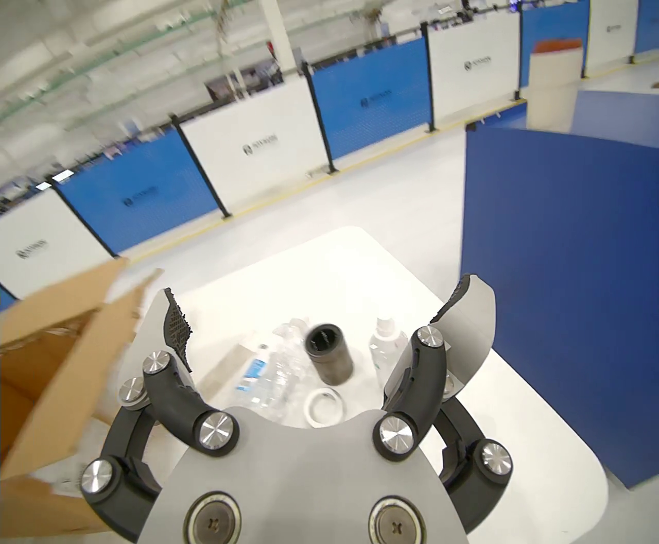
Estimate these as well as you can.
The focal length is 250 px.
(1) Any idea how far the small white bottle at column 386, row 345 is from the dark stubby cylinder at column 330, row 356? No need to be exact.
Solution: 7 centimetres
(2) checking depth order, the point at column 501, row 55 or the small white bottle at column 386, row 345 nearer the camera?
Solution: the small white bottle at column 386, row 345
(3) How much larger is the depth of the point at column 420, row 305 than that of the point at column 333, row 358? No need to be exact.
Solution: 10 centimetres
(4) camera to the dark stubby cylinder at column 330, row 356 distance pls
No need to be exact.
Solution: 28 centimetres
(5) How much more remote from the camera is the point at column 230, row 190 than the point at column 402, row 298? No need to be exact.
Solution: 252 centimetres
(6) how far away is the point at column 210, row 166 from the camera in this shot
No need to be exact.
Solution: 274 centimetres
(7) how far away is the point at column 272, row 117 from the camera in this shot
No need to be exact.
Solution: 267 centimetres
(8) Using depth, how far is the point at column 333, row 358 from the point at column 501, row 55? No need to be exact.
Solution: 452 centimetres
